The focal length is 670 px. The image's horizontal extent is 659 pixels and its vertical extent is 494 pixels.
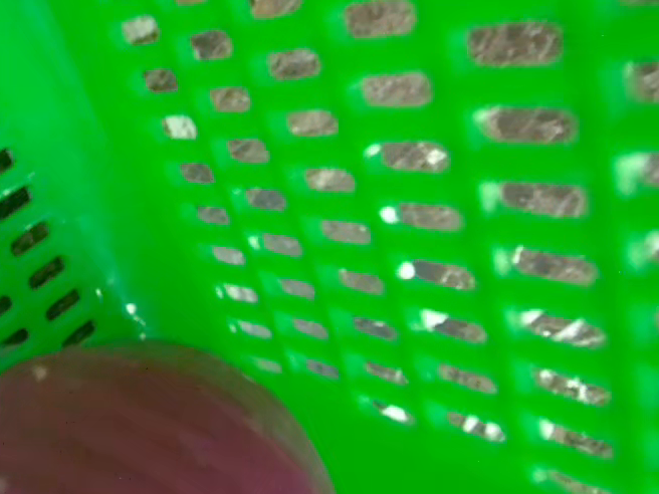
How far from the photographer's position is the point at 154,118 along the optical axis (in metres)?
0.098

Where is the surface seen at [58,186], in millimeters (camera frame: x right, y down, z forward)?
(-44, -9, 104)

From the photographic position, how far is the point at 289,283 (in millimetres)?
104

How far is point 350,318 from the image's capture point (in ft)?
0.330

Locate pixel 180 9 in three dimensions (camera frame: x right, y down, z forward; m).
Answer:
(-0.019, -0.028, 0.085)

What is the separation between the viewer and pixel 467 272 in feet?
0.276

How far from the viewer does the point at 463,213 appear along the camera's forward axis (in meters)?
0.079

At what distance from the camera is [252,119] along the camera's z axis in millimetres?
89

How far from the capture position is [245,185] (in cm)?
9.7

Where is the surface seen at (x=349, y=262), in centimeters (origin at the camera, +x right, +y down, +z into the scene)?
(0.1, 0.2, 9.4)

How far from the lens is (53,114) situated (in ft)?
0.331

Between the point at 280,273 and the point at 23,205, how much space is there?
43mm

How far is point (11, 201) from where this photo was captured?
0.336ft
